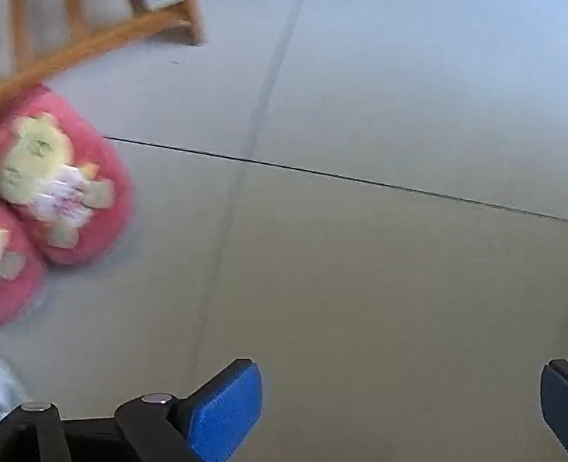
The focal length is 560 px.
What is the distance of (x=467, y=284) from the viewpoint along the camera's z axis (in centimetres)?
42.9

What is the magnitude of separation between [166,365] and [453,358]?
0.222 metres

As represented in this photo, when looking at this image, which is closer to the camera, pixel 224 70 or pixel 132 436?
pixel 132 436

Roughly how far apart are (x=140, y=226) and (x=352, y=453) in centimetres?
24.9

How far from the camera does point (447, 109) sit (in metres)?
0.492

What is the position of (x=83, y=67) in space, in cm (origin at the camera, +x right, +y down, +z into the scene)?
(-21.2, -16.4, 53.7)

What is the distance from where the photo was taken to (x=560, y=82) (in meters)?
0.499

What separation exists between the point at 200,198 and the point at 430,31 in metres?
0.283

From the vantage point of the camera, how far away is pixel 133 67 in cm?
53.2

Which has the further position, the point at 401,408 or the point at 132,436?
the point at 401,408

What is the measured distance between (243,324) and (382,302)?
4.29 inches

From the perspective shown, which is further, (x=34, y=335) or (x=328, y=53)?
(x=328, y=53)

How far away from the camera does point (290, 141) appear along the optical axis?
48.8 cm

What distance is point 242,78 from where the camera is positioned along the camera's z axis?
20.39 inches

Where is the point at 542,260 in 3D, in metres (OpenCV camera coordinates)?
(0.213, 0.024, 0.431)

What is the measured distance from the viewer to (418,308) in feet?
1.393

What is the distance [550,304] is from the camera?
16.40 inches

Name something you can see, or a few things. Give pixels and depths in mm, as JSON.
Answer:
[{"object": "pink slippers", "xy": [21, 208], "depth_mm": 419}]
